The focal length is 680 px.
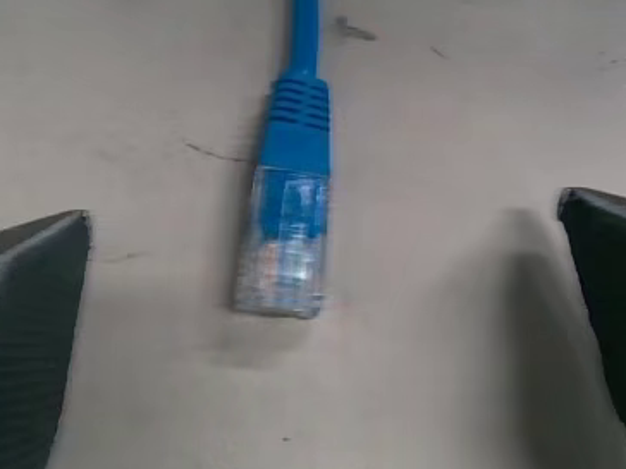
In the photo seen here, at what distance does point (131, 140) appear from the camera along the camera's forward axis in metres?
0.111

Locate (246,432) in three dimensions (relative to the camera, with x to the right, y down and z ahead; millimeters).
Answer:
(-9, 27, 95)

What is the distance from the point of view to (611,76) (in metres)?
0.121

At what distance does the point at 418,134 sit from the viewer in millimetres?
112

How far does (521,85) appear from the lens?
4.66 inches

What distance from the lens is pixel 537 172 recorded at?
112mm

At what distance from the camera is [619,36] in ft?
0.406

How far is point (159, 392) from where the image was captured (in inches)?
3.80

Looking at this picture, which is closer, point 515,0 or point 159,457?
point 159,457

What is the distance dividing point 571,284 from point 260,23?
6.8 centimetres

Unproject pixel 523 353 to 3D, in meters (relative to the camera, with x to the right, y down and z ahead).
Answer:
(0.030, 0.017, 0.101)

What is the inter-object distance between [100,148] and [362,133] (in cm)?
4.3

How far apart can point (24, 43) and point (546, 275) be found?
9.6 cm

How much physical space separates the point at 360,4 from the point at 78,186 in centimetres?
5.9

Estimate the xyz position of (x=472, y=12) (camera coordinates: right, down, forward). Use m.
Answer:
(0.029, -0.041, 0.123)

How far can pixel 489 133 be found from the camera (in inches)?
4.48

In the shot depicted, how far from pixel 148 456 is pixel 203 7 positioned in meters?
0.077

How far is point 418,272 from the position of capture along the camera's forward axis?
0.342 ft
